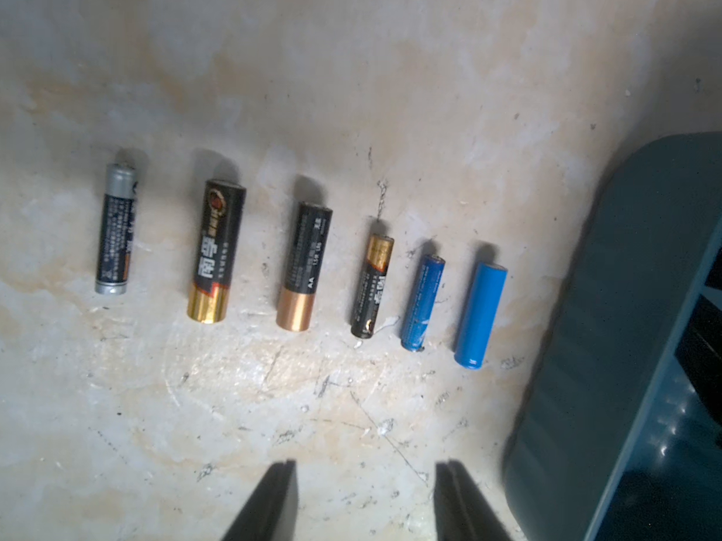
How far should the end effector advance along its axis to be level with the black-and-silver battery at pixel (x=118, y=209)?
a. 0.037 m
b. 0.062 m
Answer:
b
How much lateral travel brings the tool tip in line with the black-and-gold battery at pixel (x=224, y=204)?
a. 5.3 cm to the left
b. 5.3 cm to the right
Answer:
a
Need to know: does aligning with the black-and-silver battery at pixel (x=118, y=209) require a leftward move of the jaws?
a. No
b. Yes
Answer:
b
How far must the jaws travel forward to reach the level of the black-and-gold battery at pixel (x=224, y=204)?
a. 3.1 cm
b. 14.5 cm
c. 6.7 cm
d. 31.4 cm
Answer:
c
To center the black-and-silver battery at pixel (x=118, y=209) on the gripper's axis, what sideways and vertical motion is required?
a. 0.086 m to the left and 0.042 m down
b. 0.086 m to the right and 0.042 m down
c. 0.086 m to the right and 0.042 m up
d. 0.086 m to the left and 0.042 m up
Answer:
d
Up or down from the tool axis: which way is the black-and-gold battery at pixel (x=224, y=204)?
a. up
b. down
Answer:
a
